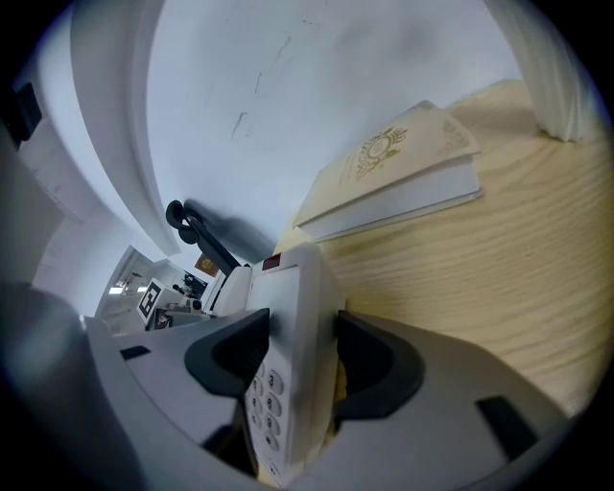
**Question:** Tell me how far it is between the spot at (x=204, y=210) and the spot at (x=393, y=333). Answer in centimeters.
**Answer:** approx. 81.0 cm

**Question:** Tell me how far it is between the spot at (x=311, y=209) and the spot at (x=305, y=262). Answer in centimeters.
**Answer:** approx. 12.4 cm

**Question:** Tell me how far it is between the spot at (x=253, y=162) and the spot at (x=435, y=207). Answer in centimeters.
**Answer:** approx. 38.9 cm

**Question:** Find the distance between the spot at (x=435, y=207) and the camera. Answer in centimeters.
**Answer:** approx. 10.2 cm

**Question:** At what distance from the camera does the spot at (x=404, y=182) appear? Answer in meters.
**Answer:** approx. 0.096 m

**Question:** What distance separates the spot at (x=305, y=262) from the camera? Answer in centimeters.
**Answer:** approx. 9.0 cm

